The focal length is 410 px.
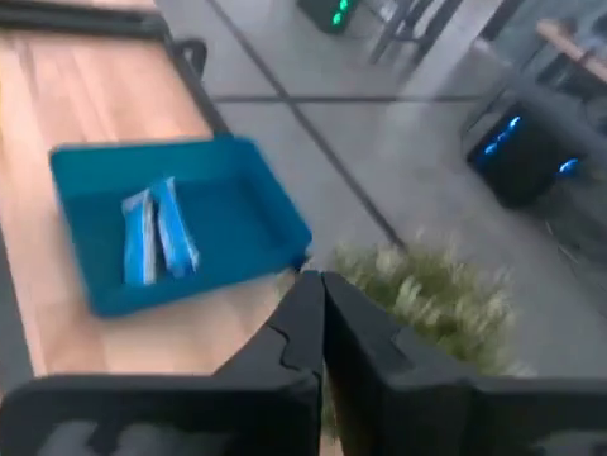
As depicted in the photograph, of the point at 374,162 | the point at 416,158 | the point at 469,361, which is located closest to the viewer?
the point at 469,361

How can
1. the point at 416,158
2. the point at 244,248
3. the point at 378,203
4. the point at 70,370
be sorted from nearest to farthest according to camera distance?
the point at 70,370, the point at 244,248, the point at 378,203, the point at 416,158

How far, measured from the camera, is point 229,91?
2.292 m

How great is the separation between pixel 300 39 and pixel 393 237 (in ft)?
6.070

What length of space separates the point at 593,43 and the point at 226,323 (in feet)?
11.556

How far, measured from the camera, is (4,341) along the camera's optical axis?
34.2cm

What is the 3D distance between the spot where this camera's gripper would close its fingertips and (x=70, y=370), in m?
0.340

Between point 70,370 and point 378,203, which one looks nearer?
point 70,370

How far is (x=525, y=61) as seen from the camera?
318.9 cm

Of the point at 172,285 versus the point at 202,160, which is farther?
the point at 202,160

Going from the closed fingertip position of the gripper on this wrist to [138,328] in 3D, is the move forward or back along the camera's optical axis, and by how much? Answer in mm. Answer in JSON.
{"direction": "forward", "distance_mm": 291}

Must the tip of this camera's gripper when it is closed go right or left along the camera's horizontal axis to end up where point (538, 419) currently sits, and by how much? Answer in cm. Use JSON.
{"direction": "right", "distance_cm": 1.7}

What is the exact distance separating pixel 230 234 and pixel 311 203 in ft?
4.840

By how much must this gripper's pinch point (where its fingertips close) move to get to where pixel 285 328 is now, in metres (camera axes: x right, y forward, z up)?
(-0.006, -0.037, 0.000)

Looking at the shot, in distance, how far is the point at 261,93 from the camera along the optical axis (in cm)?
241.4

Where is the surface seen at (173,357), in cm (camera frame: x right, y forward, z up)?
(-12.9, 39.9, -12.9)

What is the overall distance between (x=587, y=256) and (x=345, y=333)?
3.303 metres

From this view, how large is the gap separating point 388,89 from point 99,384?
341.5cm

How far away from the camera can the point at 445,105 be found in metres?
3.434

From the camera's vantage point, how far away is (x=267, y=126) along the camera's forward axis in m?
2.232

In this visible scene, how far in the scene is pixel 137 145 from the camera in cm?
46.1

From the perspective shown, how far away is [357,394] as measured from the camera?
0.071m

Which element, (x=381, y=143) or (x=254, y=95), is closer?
(x=254, y=95)

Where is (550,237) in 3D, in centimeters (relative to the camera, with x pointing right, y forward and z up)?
(160.7, 277.4, -6.1)

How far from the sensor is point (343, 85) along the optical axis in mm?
2912

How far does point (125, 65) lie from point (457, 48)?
4668 mm

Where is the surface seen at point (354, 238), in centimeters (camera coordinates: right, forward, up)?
(23.9, 196.2, -5.0)
